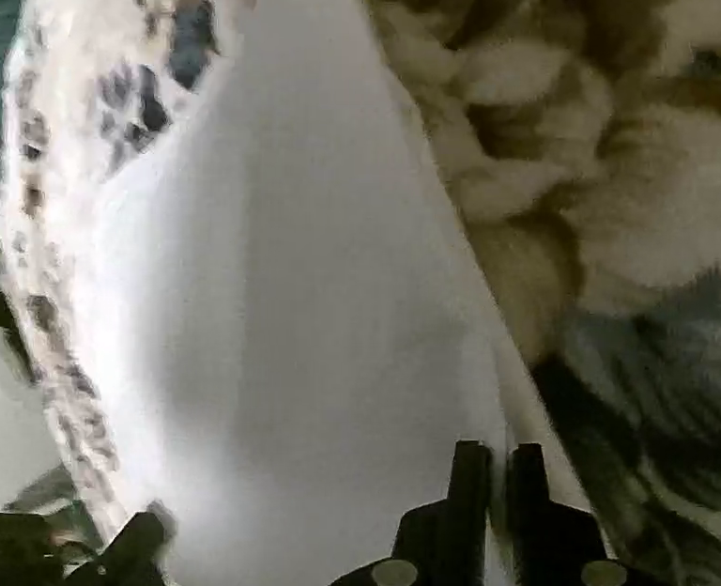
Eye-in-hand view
I'd like the distance from the camera to point (662,232).
1) 63 mm
2) 101 mm
2
Depth of point (381,492) from the viewer?
1) 774 mm
2) 367 mm
3) 1633 mm
4) 174 mm
4
Camera-to-point (714,136) range?
1) 41 mm
2) 89 mm
2
How far from the camera would you say point (437,207) is?
1) 79 mm
2) 488 mm
3) 265 mm
4) 144 mm
4
is point (420,153) behind point (160,46) depth-wise
1) No
2) Yes
1
